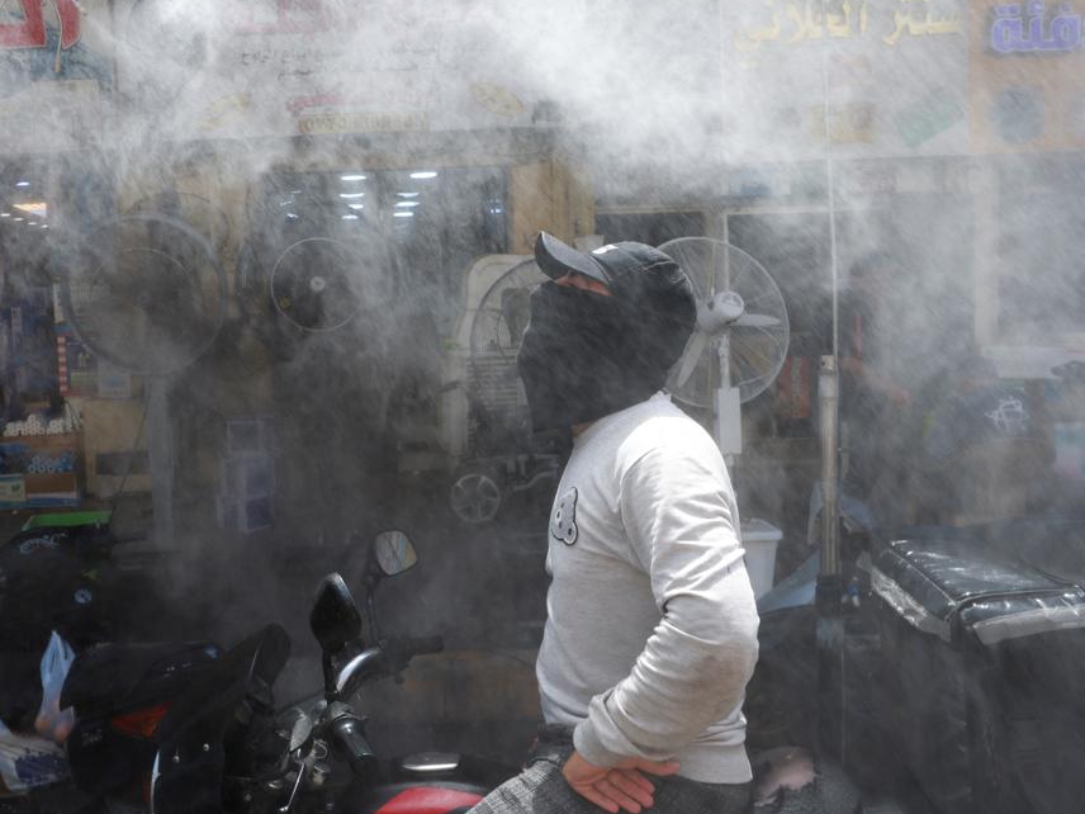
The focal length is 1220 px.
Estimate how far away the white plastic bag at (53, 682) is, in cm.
327.5
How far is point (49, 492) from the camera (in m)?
8.49
